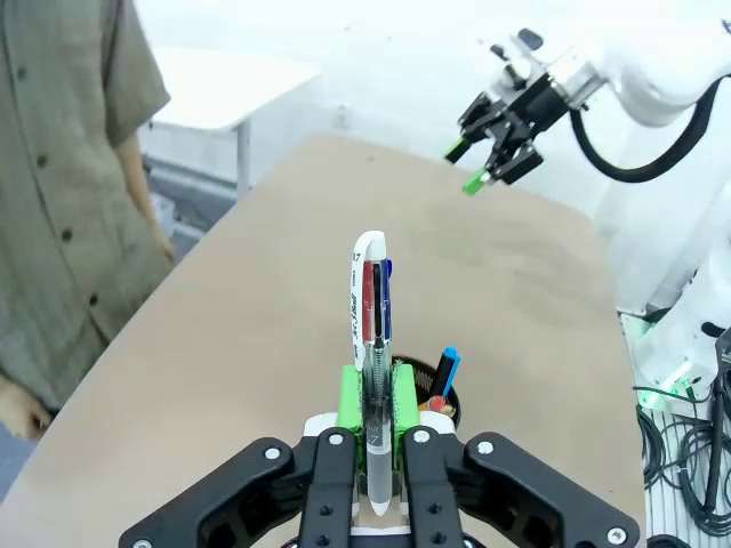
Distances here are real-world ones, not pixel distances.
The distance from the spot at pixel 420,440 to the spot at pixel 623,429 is 42.7 cm.
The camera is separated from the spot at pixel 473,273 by 55.1 cm.
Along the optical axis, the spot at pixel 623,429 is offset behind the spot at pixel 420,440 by 28.9 cm.
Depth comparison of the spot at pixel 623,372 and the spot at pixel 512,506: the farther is the spot at pixel 623,372.
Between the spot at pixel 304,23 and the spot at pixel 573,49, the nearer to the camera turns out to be the spot at pixel 573,49.
